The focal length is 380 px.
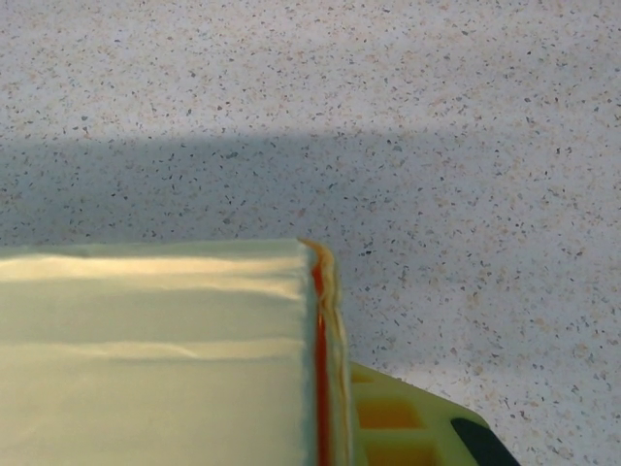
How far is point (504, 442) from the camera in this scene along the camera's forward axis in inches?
6.75

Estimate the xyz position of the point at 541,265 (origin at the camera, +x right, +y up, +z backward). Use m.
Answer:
(0.122, -0.015, -0.200)

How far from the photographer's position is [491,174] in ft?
0.724

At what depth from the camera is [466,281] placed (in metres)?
0.199

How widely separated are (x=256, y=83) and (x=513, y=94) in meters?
0.167

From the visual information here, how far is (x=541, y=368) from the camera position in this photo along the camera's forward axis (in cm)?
18.2

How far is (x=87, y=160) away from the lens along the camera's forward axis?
0.240 metres

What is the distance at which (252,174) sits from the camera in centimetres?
23.0

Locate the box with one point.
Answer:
[156, 360]

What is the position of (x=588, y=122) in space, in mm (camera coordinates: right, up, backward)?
(169, 70, -230)

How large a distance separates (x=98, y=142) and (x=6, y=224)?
0.240 ft

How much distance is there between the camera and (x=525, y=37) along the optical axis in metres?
0.257

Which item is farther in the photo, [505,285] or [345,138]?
[345,138]

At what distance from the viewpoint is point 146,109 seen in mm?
253

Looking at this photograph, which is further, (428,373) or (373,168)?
(373,168)

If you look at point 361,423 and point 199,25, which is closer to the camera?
point 361,423

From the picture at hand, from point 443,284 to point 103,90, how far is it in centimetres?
25.6

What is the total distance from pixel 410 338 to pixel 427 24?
21.7 centimetres
